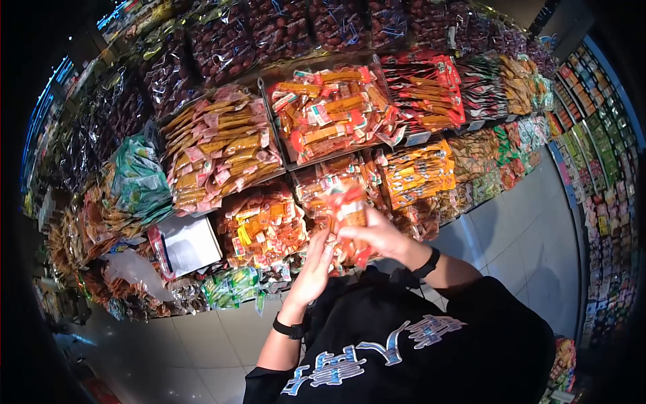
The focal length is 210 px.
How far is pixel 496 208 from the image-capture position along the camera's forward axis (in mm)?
1795

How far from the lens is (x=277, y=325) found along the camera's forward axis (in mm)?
335

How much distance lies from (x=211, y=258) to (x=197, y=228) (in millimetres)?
103

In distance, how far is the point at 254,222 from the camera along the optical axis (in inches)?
23.74

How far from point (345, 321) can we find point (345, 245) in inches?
5.88

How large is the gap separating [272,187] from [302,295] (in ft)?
1.24

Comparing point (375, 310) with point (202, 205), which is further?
point (202, 205)

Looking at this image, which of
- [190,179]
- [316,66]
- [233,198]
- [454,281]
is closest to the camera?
[454,281]

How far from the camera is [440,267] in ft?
1.16

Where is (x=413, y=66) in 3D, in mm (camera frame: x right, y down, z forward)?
(219, -384, 472)

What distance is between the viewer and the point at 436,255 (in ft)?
1.19

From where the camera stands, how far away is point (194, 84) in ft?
1.16

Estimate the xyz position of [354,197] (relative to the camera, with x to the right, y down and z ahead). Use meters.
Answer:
(0.030, -0.006, 0.343)

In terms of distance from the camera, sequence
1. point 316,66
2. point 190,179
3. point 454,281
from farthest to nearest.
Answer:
1. point 316,66
2. point 190,179
3. point 454,281

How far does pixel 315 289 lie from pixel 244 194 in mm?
408

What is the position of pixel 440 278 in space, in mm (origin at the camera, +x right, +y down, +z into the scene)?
(205, 153, 353)

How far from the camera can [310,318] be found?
384 mm

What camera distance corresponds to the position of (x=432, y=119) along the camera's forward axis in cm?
49.8

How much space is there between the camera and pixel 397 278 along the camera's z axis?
0.39m

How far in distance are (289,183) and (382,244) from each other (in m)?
0.38

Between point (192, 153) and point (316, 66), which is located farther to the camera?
point (316, 66)

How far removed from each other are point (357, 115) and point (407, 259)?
35.9 centimetres
